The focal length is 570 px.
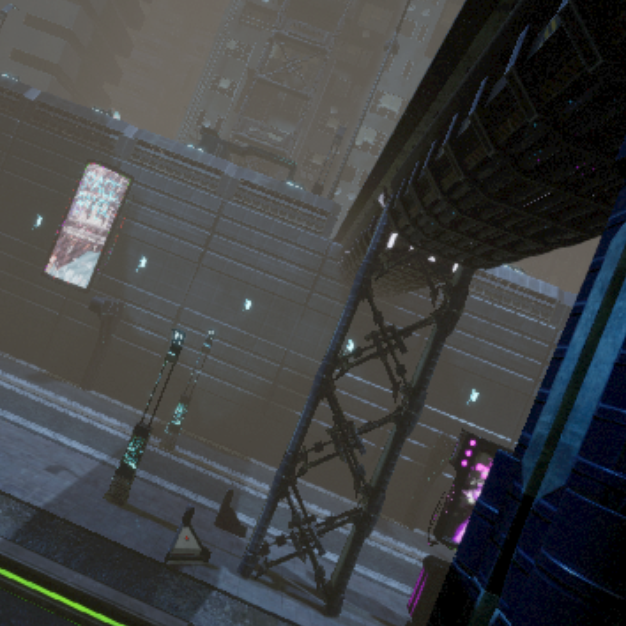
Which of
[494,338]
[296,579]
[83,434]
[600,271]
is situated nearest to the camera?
[600,271]

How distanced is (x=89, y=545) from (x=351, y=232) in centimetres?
1749

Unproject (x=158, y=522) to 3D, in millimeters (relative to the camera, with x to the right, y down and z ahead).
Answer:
(-4734, 6334, 16621)

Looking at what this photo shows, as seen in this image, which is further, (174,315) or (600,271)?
(174,315)

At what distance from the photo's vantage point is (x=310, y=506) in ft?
82.6

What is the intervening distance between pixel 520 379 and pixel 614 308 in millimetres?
28594

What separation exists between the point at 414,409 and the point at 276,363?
14273 mm

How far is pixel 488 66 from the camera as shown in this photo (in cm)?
846

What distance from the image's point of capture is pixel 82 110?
2968 centimetres

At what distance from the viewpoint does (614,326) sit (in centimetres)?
277

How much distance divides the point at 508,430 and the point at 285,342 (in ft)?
39.3

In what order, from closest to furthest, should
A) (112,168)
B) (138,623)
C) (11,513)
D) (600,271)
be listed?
(600,271), (138,623), (11,513), (112,168)

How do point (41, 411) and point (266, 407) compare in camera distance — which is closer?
point (41, 411)

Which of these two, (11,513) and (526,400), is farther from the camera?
(526,400)

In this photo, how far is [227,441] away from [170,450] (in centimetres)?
545

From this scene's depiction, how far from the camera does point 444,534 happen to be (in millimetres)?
16920

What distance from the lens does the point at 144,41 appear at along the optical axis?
237ft

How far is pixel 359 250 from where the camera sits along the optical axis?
20.9 m

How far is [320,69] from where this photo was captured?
1630 inches

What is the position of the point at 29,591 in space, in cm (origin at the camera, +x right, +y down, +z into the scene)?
(-650, 637, 1217)

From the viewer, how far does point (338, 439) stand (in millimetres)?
15839

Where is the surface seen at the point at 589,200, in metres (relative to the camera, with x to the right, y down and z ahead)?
(3.71, -1.54, 8.33)

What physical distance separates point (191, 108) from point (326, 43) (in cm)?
1125
